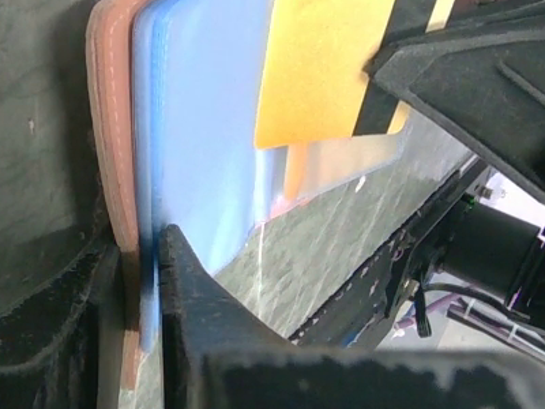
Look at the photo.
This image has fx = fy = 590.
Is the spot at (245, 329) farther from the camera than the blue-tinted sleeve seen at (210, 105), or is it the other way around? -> The blue-tinted sleeve seen at (210, 105), by depth.
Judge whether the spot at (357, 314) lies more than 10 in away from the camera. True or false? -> true
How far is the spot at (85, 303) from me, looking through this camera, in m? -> Roughly 0.090 m from the viewpoint.
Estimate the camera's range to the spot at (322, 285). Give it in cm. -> Roughly 32.0 cm from the viewpoint.
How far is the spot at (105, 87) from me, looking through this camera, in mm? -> I'd say 108 mm.
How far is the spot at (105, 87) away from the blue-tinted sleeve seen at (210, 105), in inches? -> It's about 1.4 in.
